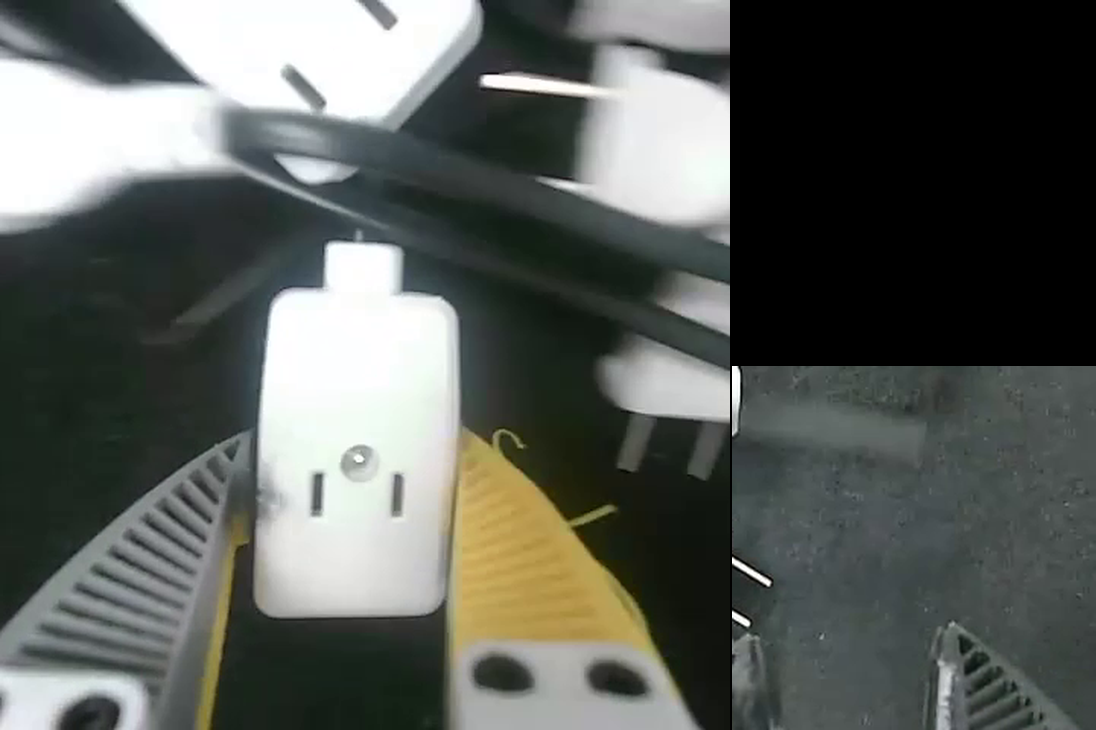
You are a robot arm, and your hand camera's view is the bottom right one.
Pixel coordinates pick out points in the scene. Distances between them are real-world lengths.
The vector from point <895, 712> to point <1087, 531> has a length of 2.7 in.
The vector from point <1010, 570> to point <817, 589> has a length of 2.0 in.
The vector from point <843, 544> to point <915, 543> has a length of 0.7 in.
Seen from the camera, point <966, 463> lies at a depth of 8.0 in.
Point <915, 543> sits 7.6 in from the camera.
